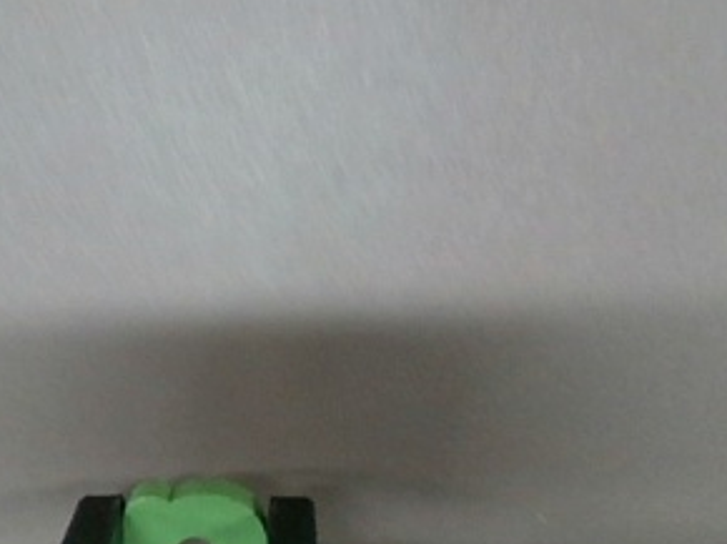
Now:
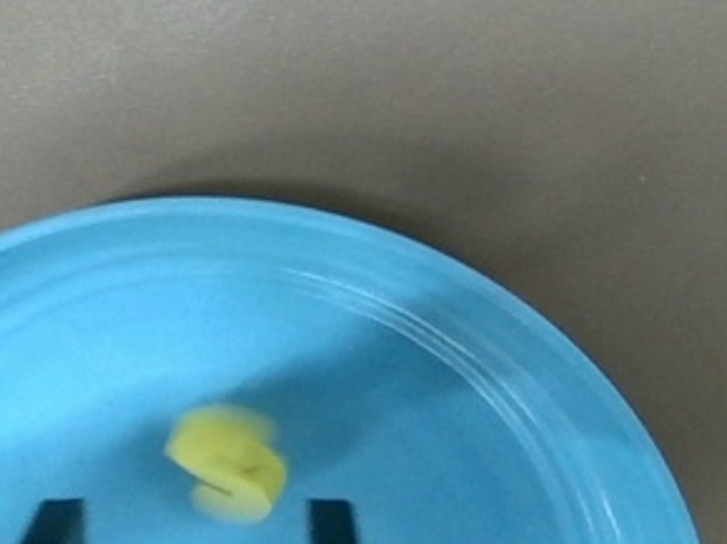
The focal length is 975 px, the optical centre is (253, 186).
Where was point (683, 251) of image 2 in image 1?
out of view
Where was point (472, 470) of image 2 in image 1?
out of view
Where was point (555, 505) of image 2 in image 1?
out of view
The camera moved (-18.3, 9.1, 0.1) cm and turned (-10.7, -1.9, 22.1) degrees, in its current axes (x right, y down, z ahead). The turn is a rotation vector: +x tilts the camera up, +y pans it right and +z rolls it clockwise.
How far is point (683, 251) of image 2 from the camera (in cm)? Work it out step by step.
Match in image 1: out of view, so can't triangulate
Estimated depth: about 19.8 cm
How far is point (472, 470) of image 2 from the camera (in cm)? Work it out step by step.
Match in image 1: out of view, so can't triangulate
Estimated depth: about 20.0 cm
